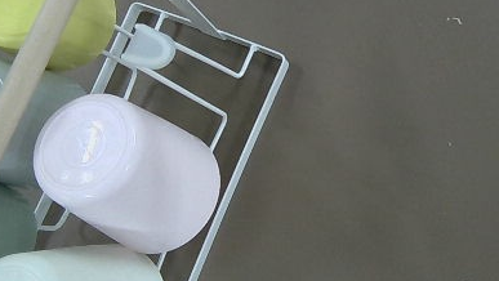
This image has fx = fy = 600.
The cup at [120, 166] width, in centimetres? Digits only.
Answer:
6.3
